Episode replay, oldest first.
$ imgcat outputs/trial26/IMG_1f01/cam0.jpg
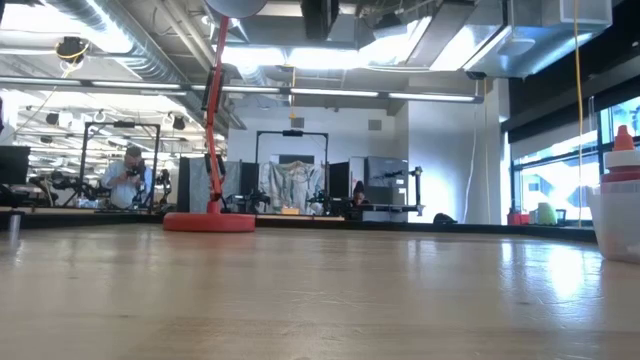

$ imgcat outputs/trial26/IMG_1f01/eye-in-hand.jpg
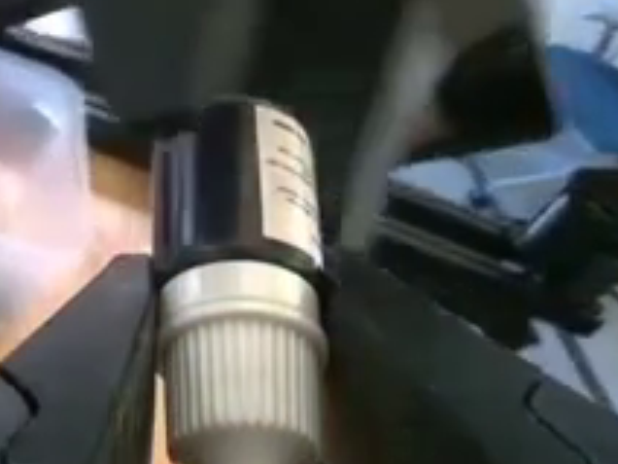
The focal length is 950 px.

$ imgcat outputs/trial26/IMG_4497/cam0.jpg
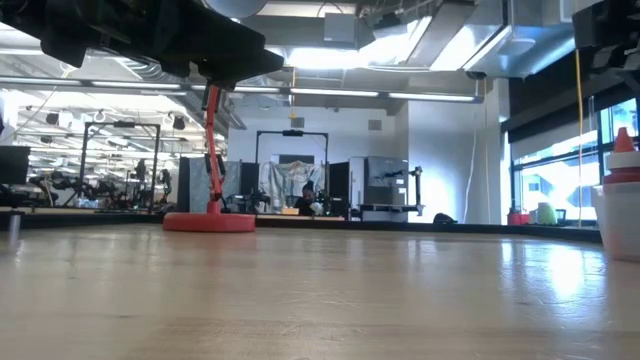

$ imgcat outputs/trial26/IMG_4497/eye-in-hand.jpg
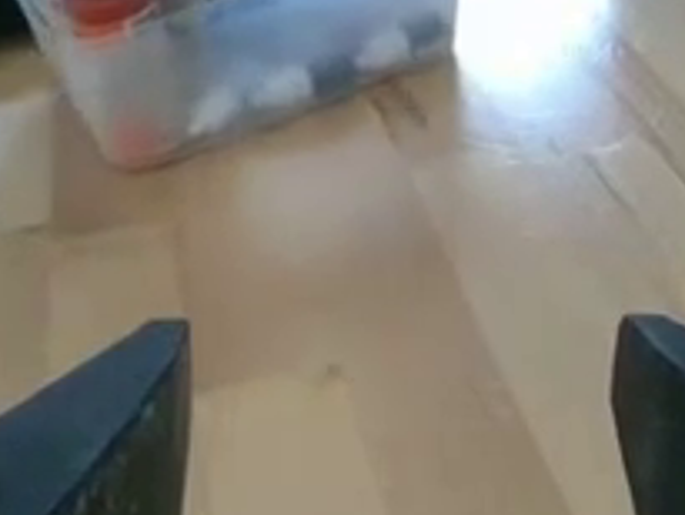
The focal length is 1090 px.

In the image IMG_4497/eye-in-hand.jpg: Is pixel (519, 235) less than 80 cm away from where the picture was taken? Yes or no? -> yes
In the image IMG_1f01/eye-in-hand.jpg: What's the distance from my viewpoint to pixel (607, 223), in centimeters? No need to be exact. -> 66 cm
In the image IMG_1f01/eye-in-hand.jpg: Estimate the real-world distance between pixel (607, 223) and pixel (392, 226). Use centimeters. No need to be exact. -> 14 cm
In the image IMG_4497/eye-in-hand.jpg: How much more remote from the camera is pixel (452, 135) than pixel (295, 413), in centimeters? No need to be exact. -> 11 cm
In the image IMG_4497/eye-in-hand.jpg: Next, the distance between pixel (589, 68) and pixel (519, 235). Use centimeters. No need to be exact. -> 12 cm
